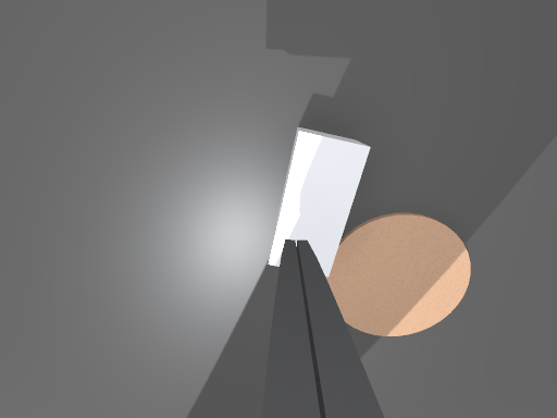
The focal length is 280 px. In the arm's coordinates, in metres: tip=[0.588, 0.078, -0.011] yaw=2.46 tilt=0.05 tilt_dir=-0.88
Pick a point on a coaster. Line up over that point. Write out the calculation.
Coaster: pixel (399, 274)
Spot straight below the gripper: (294, 227)
Error right in the picture ~ 0.078 m
Error up in the picture ~ -0.047 m
Picture right, in the arm's axes = (cos(yaw), sin(yaw)) = (cos(2.46), sin(2.46)) = (-0.777, 0.630)
Picture up, in the arm's axes = (-sin(yaw), cos(yaw)) = (-0.630, -0.777)
Move = error right * picture right + error up * picture up = 0.078 * (-0.777, 0.630) + (-0.047) * (-0.630, -0.777) = (-0.031, 0.086) m
Target = tip + move = (0.588, 0.078) + (-0.031, 0.086) = (0.557, 0.164) m
Distance to move = sqrt((-0.031)**2 + 0.086**2) = 0.091 m
Lined up already (within 0.02 m)? 0.091 >= 0.02, so no
